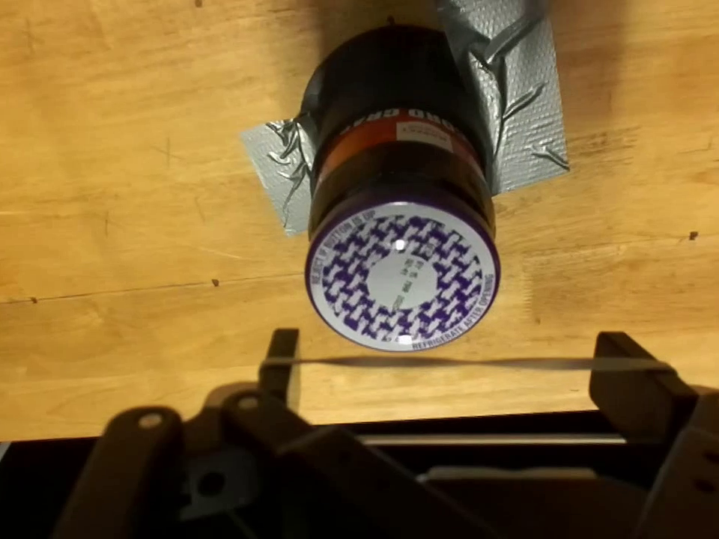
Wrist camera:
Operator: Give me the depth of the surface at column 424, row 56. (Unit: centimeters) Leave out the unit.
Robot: 25.8
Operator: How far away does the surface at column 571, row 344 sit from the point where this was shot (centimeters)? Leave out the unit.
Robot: 38.7
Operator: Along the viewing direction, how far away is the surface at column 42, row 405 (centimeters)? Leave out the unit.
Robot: 45.6
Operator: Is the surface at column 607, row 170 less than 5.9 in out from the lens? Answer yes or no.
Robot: no
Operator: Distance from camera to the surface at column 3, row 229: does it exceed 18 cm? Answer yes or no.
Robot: yes
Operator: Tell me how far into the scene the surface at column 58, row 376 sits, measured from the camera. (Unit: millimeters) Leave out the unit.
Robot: 434
